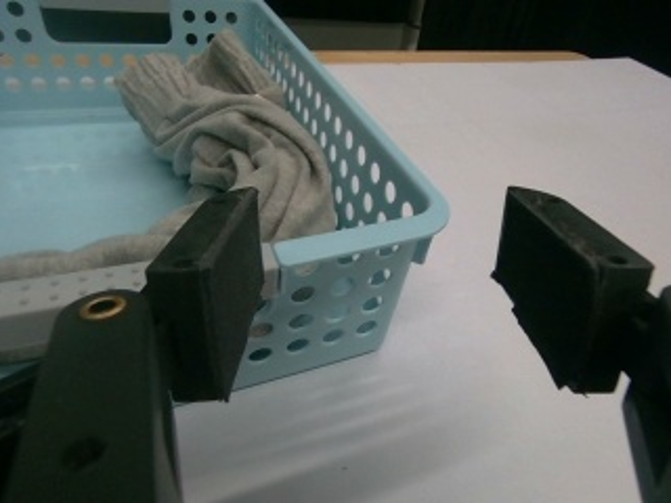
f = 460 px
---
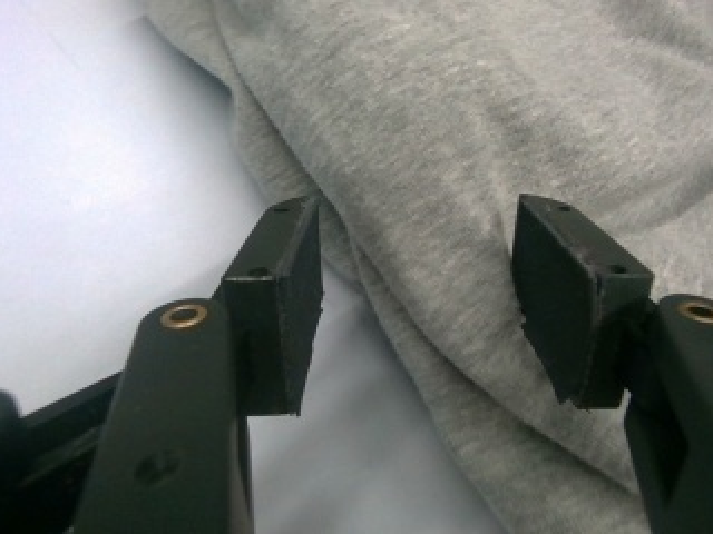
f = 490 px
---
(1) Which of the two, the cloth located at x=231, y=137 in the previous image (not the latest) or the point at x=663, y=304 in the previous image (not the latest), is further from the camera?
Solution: cloth located at x=231, y=137 in the previous image (not the latest)
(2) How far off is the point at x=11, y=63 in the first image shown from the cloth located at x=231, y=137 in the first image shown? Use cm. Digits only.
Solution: 22.0
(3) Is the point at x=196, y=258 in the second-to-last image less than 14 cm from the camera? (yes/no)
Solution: Yes.
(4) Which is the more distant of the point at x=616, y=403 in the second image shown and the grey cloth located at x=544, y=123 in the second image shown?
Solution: grey cloth located at x=544, y=123 in the second image shown
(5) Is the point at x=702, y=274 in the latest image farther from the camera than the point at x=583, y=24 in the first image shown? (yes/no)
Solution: No.
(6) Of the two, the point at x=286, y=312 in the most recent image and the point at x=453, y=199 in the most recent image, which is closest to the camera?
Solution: point at x=286, y=312 in the most recent image
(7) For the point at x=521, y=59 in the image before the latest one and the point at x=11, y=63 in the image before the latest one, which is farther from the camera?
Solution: point at x=521, y=59 in the image before the latest one
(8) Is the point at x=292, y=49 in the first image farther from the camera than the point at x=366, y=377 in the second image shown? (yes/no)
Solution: Yes.
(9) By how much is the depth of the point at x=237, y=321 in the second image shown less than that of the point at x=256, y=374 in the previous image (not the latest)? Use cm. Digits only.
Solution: 11.0
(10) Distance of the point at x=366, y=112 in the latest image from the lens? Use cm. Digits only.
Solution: 11.1
